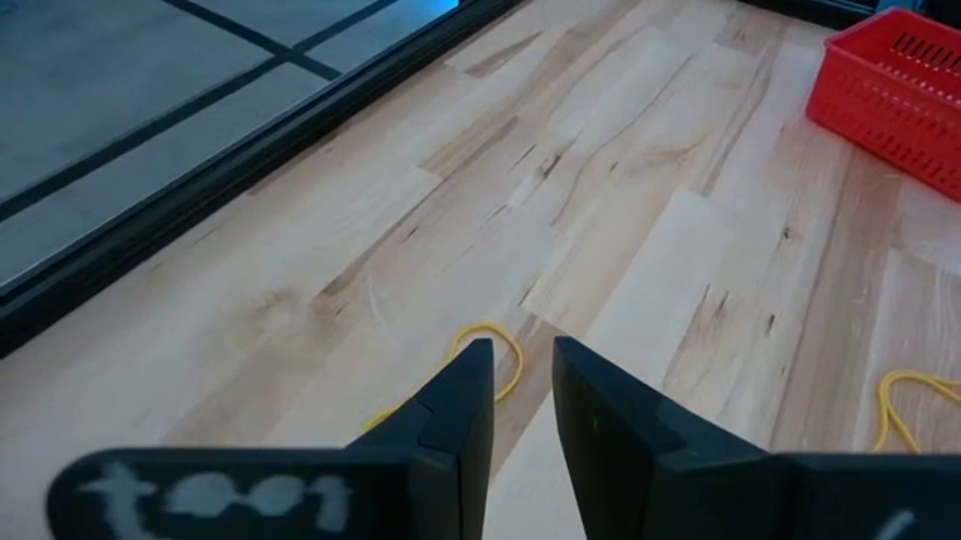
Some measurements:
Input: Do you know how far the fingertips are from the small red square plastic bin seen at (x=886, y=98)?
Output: 38.2 cm.
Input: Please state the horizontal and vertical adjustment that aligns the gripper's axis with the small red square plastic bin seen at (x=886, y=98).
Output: Right by 27.1 cm, up by 5.7 cm.
